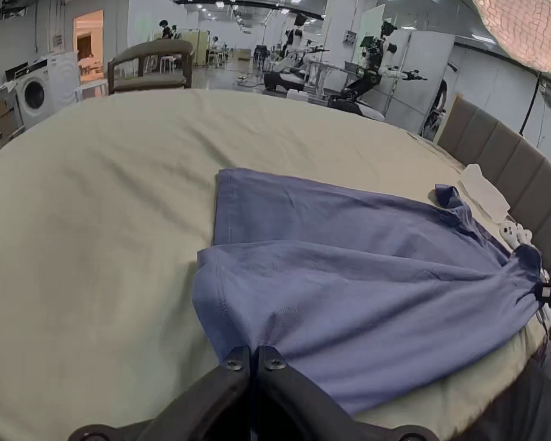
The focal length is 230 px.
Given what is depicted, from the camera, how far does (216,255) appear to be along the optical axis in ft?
0.590

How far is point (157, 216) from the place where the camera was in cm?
24.4

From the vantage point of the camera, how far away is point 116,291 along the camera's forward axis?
165mm

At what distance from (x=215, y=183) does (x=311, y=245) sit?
171 millimetres

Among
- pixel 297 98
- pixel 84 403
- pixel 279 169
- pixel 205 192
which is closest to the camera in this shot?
pixel 84 403

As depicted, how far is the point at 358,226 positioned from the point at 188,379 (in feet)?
0.833

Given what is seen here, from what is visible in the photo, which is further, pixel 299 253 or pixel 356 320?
pixel 299 253

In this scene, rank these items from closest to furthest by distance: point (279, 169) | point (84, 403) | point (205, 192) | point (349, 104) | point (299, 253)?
point (84, 403) → point (299, 253) → point (205, 192) → point (279, 169) → point (349, 104)

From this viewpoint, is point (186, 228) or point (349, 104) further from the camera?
point (349, 104)

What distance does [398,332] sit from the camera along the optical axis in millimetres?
168

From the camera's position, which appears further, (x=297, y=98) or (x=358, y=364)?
(x=297, y=98)

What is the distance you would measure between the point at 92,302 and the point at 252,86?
4677 millimetres

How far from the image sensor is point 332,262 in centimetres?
21.2

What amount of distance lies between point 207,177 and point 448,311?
0.355 metres

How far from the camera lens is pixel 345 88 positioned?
252.5cm

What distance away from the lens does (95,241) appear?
0.198 metres

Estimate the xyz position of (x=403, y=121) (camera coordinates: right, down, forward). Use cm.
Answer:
(187.5, -148.3, 285.5)

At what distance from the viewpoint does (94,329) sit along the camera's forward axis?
0.434 ft

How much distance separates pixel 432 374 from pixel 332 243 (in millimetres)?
172

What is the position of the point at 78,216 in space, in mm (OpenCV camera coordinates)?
(-247, -14, 218)

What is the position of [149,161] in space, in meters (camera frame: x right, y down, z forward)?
(-0.206, -0.105, 0.337)

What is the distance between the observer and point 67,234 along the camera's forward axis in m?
0.195

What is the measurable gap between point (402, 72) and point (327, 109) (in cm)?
212.1
